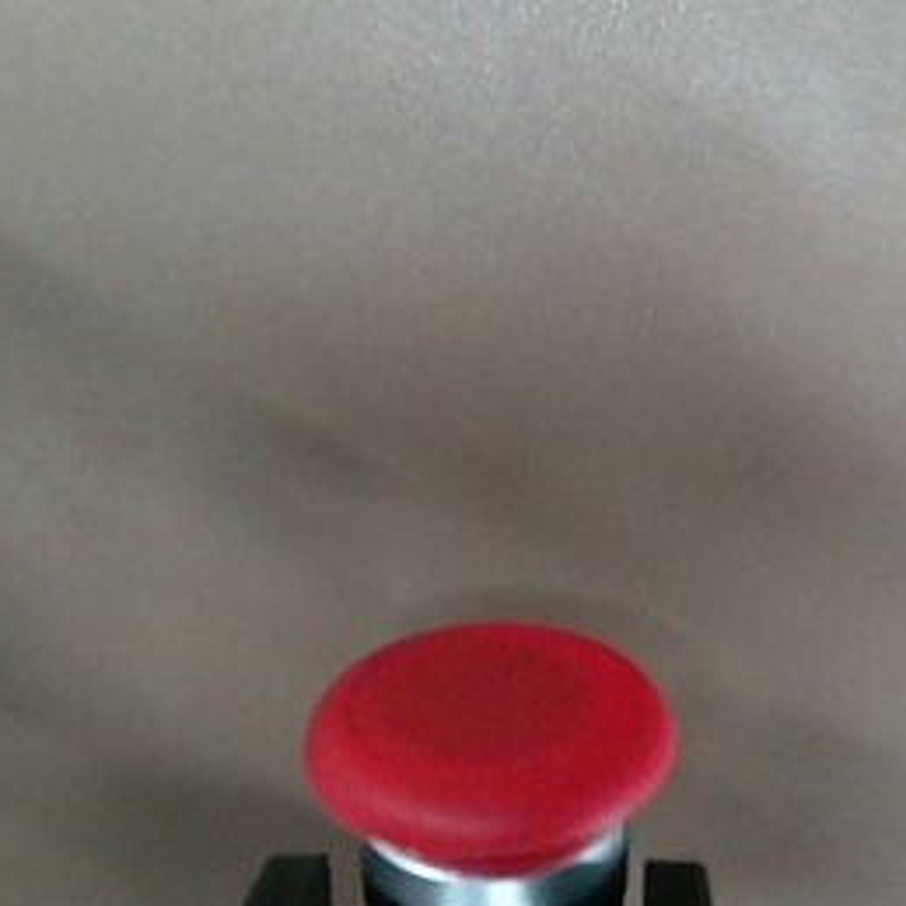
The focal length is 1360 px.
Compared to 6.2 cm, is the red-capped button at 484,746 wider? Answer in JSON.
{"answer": false}
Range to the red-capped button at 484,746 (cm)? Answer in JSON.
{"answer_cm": 14.1}
